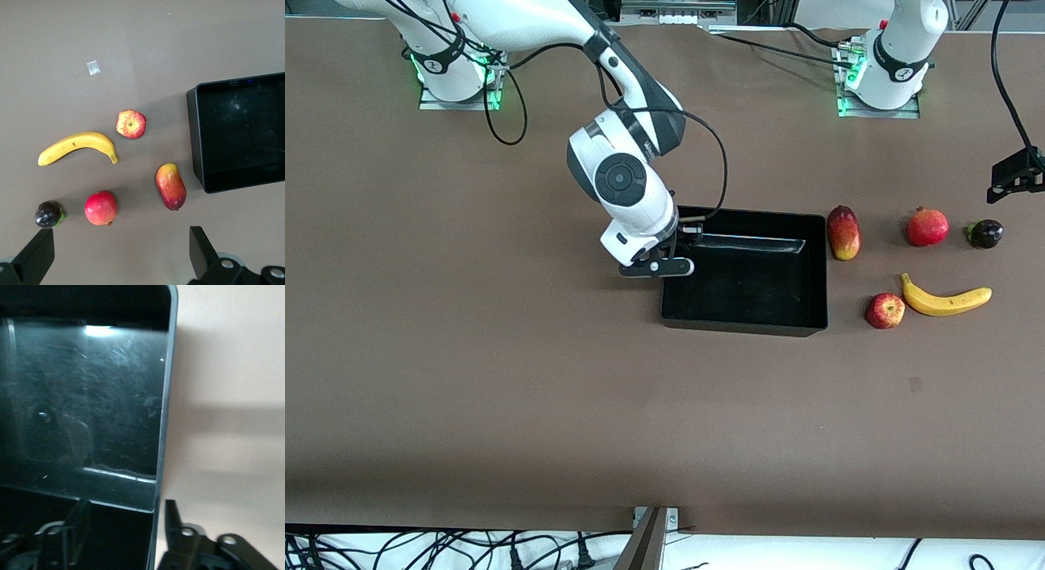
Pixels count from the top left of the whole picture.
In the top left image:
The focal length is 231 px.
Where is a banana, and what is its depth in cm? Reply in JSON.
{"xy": [76, 146], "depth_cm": 53.2}
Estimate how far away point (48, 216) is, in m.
0.540
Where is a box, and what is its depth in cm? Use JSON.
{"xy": [195, 143], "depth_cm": 54.6}
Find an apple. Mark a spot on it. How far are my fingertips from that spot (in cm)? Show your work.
Where the fingertips would meet: at (123, 232), depth ≈ 16.4 cm
Apple: at (131, 123), depth ≈ 50.5 cm
Forward = object depth - fingertip depth = 50.5 - 16.4 = 34.1 cm
Right of the fingertips ≈ -0.3 cm
Down from the fingertips ≈ -10.9 cm
Straight-line distance = √(forward² + right² + down²) = √(34.1² + (-0.3)² + (-10.9)²) = 35.8 cm
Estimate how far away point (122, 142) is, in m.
0.574
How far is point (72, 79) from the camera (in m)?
0.537
